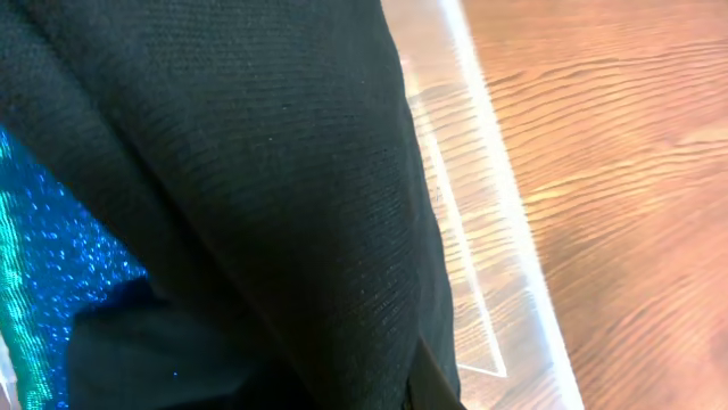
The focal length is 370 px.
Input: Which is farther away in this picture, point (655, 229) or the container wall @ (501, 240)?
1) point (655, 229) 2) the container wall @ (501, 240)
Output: 1
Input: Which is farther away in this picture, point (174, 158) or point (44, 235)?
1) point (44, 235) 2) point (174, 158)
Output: 1
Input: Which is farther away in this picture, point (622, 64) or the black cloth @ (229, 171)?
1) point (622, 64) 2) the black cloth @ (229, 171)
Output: 1
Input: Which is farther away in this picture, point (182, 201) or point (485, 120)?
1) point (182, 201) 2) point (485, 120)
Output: 2
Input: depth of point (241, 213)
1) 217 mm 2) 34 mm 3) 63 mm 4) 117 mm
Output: 3
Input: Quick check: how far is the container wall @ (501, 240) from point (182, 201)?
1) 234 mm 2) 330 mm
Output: 2
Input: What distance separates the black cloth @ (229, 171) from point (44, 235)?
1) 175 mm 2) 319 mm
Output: 1
